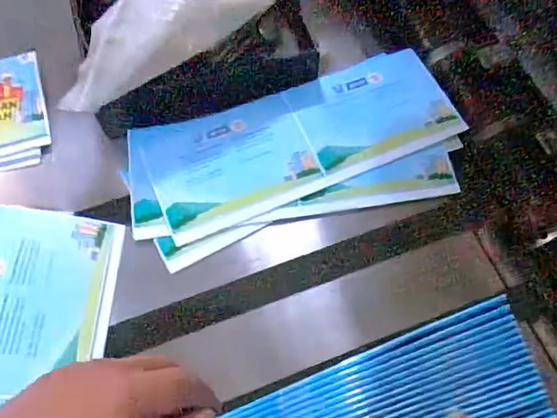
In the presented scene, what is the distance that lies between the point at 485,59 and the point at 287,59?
194 millimetres

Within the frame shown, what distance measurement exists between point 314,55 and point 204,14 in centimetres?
11.9

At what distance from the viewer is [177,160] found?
1.570 feet

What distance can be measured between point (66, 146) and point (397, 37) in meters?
0.37

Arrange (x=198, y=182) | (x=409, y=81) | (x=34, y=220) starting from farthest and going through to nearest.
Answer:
(x=409, y=81)
(x=198, y=182)
(x=34, y=220)

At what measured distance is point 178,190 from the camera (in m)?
0.47

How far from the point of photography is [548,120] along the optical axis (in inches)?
17.56

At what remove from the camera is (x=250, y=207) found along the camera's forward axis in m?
0.47

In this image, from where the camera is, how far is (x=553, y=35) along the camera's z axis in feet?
1.42

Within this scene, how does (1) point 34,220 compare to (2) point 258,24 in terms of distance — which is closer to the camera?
(1) point 34,220

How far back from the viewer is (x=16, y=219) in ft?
1.40

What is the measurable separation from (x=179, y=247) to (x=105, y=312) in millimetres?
82

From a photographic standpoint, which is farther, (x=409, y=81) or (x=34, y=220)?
(x=409, y=81)

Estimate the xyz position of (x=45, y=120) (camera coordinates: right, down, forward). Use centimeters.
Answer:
(-23.7, -9.0, 50.8)

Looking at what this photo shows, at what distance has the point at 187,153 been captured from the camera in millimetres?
482

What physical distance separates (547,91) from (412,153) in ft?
0.42

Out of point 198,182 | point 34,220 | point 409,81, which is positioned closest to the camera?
point 34,220

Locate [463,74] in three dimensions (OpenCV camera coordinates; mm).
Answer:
(189, -137, 508)

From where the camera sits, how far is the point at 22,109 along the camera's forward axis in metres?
0.51

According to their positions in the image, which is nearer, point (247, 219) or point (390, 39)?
point (247, 219)

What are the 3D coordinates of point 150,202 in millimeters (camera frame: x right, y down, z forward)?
(-120, -6, 465)

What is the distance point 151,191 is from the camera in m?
0.47
